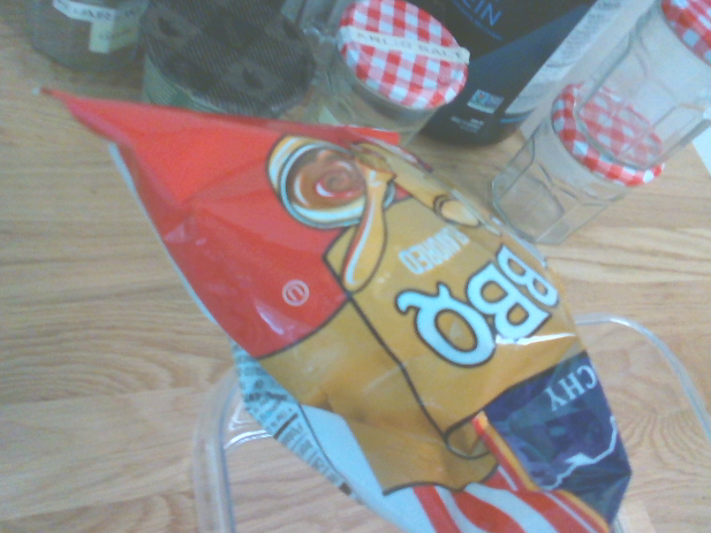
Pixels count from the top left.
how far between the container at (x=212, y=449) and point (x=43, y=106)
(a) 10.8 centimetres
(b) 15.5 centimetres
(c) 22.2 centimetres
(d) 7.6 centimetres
c
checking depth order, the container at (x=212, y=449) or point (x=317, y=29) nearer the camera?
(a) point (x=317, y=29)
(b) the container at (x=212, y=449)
b
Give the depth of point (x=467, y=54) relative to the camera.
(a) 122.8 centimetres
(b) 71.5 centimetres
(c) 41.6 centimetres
c
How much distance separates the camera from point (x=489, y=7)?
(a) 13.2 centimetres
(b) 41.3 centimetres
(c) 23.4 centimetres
b
